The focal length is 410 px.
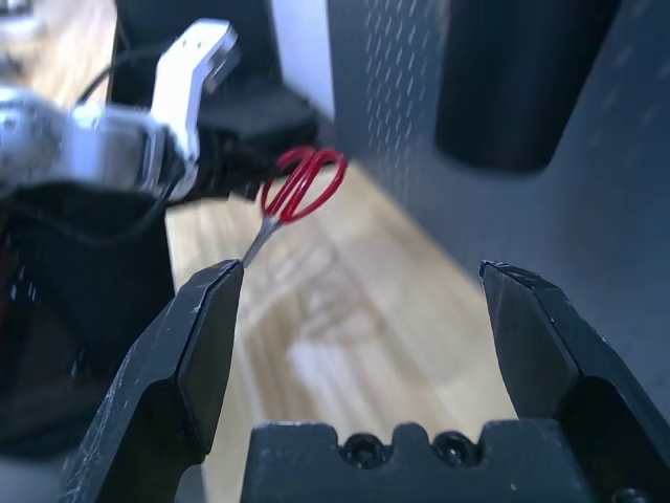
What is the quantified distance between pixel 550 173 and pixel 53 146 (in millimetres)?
329

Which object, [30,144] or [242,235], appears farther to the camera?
[242,235]

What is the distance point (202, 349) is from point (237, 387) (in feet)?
0.92

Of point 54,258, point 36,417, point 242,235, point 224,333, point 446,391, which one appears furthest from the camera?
point 36,417

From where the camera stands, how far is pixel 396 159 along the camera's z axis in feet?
1.66

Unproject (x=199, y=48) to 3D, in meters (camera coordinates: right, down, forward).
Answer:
(-0.094, -0.140, 0.291)

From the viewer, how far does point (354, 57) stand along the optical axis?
1.758 feet

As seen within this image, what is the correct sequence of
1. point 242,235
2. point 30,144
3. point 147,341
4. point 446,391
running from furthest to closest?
1. point 242,235
2. point 446,391
3. point 30,144
4. point 147,341

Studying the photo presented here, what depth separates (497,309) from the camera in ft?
0.37

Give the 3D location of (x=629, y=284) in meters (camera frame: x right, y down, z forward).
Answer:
(0.187, 0.023, 0.260)

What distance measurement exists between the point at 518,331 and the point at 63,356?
4.351ft

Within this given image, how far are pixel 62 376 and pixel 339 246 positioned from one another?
38.70 inches

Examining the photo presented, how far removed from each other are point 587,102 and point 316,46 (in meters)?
0.88

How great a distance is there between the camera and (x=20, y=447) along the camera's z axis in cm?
91.0

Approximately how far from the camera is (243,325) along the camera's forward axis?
0.41m

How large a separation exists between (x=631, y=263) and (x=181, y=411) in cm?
27.6

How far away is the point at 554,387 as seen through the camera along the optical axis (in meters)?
0.08

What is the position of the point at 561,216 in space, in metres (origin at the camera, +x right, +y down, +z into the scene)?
(0.164, -0.022, 0.296)

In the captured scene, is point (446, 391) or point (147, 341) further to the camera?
point (446, 391)

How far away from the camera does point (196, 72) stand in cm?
28.8

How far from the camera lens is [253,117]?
1.02 m

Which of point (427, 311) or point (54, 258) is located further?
point (54, 258)

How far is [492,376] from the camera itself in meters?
0.34
